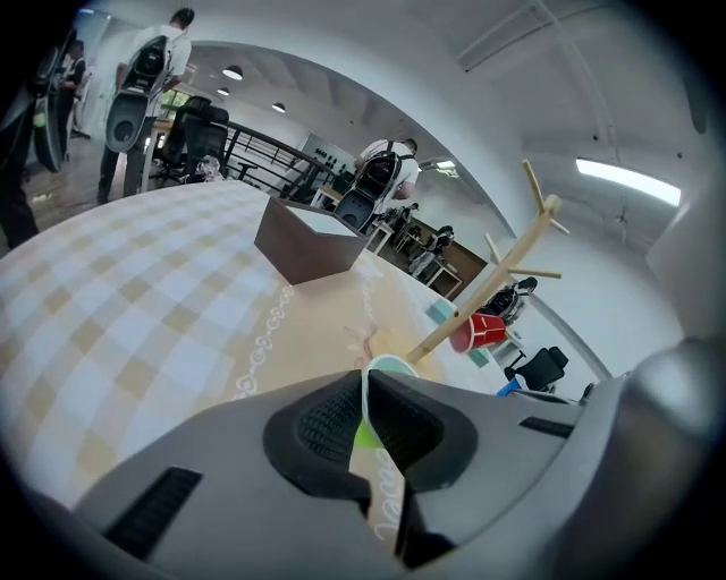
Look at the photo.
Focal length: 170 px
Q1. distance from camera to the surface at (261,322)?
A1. 7.6 in

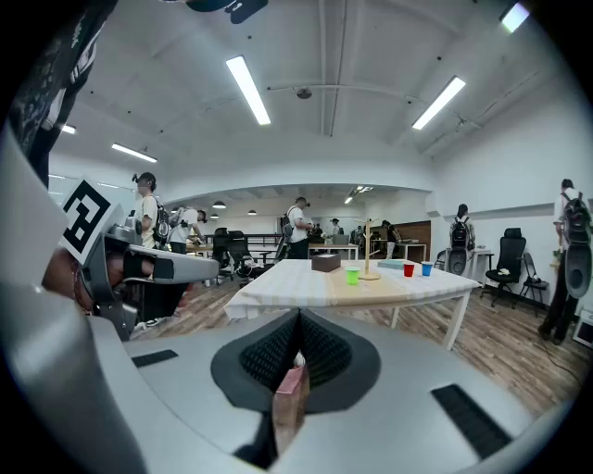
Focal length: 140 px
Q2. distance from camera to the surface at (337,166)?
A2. 128.3 in

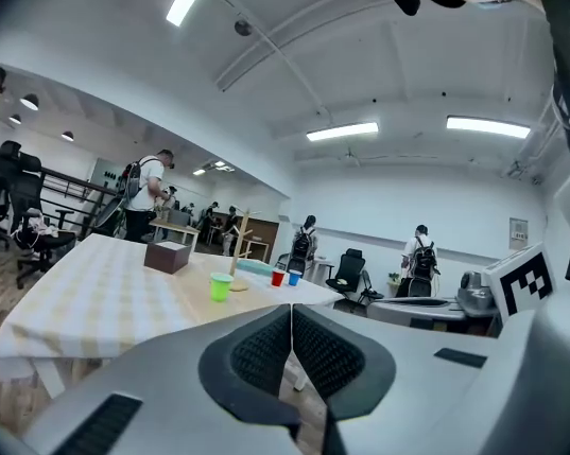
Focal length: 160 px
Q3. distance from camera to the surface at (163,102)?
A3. 78.2 in

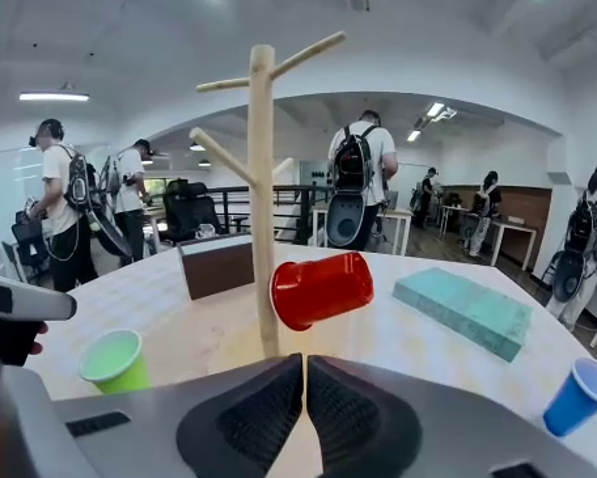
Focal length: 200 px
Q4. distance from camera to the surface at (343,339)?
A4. 10.7 in

